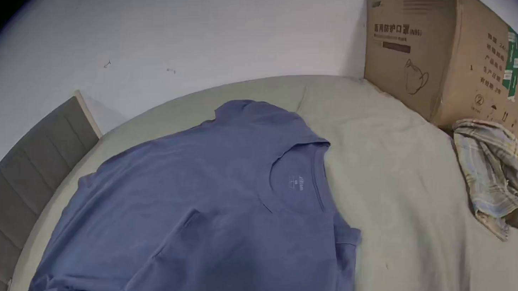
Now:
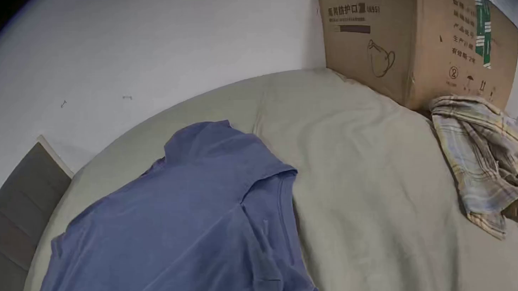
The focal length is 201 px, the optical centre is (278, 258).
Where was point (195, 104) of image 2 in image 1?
[237, 89]
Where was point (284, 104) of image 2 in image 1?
[323, 101]
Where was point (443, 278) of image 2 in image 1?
[452, 253]
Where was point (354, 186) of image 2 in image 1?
[380, 170]
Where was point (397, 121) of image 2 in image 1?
[422, 132]
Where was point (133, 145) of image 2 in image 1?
[171, 113]
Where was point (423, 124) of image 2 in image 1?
[445, 139]
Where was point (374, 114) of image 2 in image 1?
[403, 123]
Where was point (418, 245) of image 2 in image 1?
[432, 223]
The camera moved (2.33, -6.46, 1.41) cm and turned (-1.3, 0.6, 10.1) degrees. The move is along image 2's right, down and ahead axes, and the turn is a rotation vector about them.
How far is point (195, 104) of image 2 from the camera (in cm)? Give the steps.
Same point in image 1: (237, 89)
Lens distortion: too large to triangulate
Estimated depth ≈ 55.7 cm
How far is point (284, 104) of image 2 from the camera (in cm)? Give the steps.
Same point in image 1: (323, 101)
Lens distortion: too large to triangulate
Estimated depth ≈ 39.3 cm
